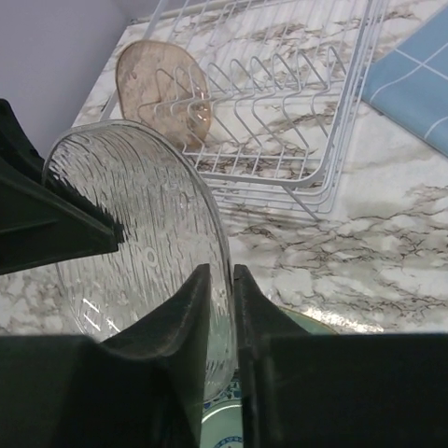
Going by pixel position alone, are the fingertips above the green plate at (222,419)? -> yes
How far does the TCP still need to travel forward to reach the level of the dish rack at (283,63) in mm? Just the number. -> 415
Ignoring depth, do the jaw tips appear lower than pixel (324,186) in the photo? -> yes
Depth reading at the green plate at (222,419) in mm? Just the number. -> 293
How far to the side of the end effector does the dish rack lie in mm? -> 73 to the right
